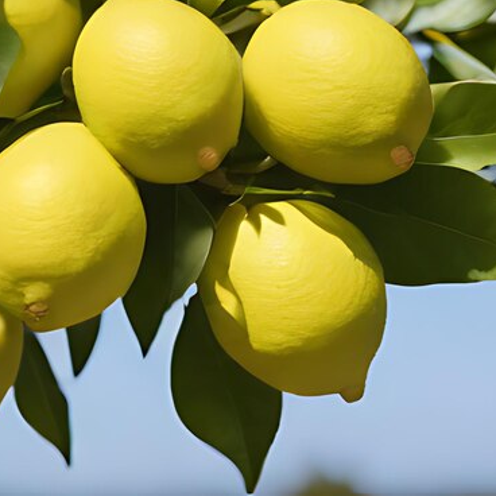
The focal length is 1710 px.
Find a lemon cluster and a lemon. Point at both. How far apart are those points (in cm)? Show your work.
Lemon cluster: at (136, 132), depth ~ 59.5 cm
Lemon: at (55, 227), depth ~ 58.6 cm
Offset across the image ~ 4.2 cm
Depth offset = 59.5 - 58.6 = 0.9 cm
Straight-line distance = sqrt(offset across the image**2 + depth offset**2) = sqrt(4.2**2 + 0.9**2) = 4.3 cm
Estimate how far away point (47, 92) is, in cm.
65.3
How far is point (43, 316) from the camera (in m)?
0.597
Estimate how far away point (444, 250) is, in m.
0.658
